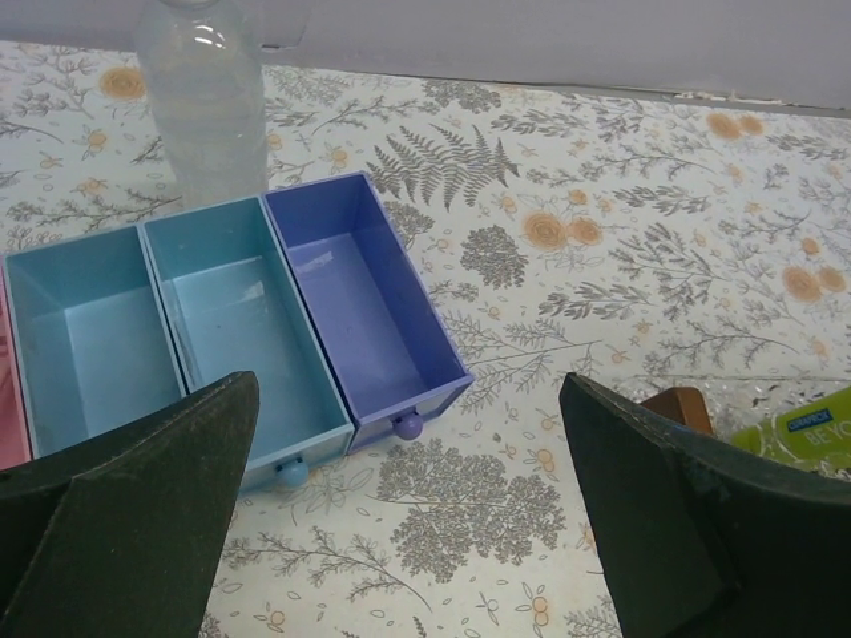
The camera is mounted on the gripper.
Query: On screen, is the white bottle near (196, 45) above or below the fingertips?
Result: Above.
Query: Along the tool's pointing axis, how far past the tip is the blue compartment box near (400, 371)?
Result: 0.133 meters.
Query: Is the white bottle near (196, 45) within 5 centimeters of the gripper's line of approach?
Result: No.
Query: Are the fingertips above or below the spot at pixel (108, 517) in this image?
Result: Above.
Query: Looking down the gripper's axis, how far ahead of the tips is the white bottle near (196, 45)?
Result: 0.186 meters.
